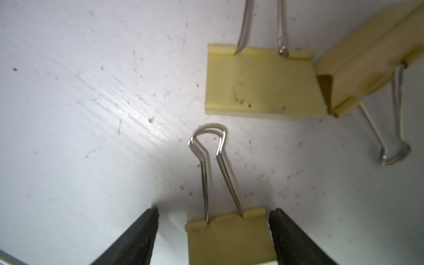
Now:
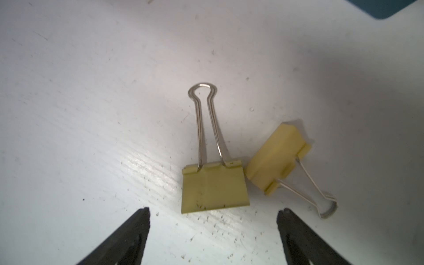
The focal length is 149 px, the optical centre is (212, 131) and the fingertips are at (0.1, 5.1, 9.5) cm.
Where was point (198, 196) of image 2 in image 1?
[236, 87]
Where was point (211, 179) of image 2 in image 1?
[258, 69]
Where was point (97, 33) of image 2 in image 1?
out of view
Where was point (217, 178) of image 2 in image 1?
[270, 70]
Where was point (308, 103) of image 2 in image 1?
out of view
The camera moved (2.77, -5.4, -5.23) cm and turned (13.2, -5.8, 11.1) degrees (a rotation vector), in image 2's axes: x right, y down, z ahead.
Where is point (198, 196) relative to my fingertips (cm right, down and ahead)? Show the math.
Match in image 1: (236, 87)
Lens distortion: small
With the camera's turn undone = (236, 87) rotated by (-13.2, 5.8, -11.1) degrees = (245, 117)
Disparity in y = 117 - 196 = -79 px
Pixels from centre = 117 - 131 = -14 px
Depth = (focal length * move down - pixels from centre * move ahead) / disparity = (149 * (-5.4) - (-14) * (-5.23)) / (-79) = (-804.6 - 73.22) / (-79) = -877.82 / (-79) = 11.1 cm
Right of the camera ≈ -1.1 cm
Down from the camera ≈ 4.5 cm
From the fingertips = (right, down, depth) - fingertips = (-1.1, 4.5, 11.1) - (0.1, 5.1, 9.5) = (-1.2, -0.6, 1.6) cm
Between the fingers? no
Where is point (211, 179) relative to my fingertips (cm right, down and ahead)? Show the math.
Match in image 1: (258, 69)
Lens distortion: small
With the camera's turn undone = (258, 69) rotated by (-13.2, 5.8, -11.1) degrees = (262, 96)
Disparity in y = 96 - 179 = -83 px
Pixels from centre = 96 - 131 = -35 px
Depth = (focal length * move down - pixels from centre * move ahead) / disparity = (149 * (-5.4) - (-35) * (-5.23)) / (-83) = (-804.6 - 183.05) / (-83) = -987.65 / (-83) = 11.9 cm
Right of the camera ≈ -0.1 cm
Down from the camera ≈ 3.6 cm
From the fingertips = (right, down, depth) - fingertips = (-0.1, 3.6, 11.9) - (0.1, 5.1, 9.5) = (-0.2, -1.5, 2.4) cm
Between the fingers? no
